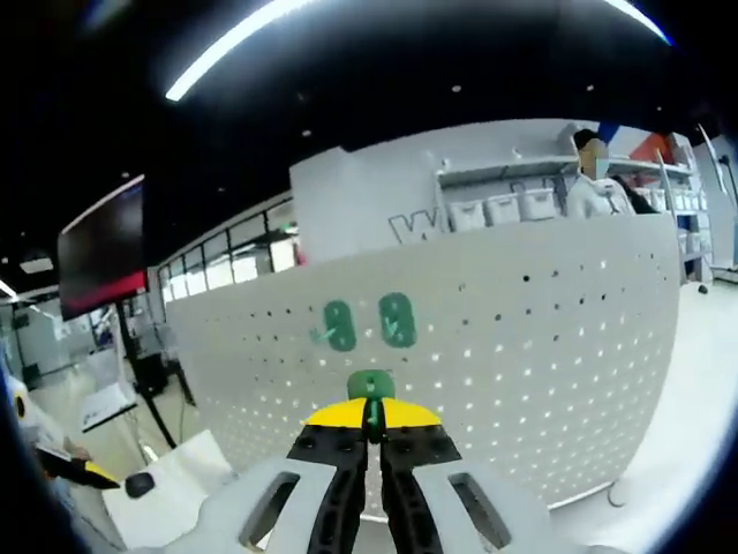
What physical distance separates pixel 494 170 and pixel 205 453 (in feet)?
8.350

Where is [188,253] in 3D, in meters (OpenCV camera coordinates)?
(-4.316, -0.744, 4.471)

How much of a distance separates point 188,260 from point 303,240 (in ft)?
12.679

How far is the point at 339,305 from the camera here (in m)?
0.204

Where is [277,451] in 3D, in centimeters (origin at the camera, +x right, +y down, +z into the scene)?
(-13.6, 23.6, 26.8)

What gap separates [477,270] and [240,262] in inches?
183.73

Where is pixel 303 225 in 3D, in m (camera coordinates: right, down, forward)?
(-0.846, -0.722, 2.821)

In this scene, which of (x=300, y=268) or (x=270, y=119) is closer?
(x=300, y=268)

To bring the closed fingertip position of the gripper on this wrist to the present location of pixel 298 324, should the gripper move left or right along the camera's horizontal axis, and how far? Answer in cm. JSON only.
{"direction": "left", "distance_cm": 8.2}

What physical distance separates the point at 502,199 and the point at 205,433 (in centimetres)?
233.3

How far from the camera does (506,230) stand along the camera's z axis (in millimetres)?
158

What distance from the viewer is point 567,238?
0.469 feet

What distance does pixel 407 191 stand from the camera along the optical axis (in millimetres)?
2586

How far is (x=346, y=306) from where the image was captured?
203 millimetres

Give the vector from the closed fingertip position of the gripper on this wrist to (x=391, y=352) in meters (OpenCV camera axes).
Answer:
(0.003, 0.000, 0.068)

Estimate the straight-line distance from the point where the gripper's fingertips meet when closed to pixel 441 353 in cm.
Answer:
7.0

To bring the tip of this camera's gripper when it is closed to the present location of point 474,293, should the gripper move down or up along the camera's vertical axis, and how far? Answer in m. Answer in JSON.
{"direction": "up", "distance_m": 0.049}

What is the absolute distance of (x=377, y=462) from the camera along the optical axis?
21.8 centimetres

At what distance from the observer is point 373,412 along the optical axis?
101mm

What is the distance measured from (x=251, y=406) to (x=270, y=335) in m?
0.125

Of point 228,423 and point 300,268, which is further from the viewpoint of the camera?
point 228,423

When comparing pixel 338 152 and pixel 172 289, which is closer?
pixel 338 152

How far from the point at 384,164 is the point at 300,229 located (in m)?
1.274

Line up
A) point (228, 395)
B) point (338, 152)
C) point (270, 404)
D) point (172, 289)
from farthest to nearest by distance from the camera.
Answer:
1. point (172, 289)
2. point (338, 152)
3. point (228, 395)
4. point (270, 404)

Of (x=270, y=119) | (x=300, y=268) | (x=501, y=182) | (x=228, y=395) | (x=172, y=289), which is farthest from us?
(x=172, y=289)

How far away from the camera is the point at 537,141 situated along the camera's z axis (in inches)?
77.88

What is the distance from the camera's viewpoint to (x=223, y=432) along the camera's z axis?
1.020 feet
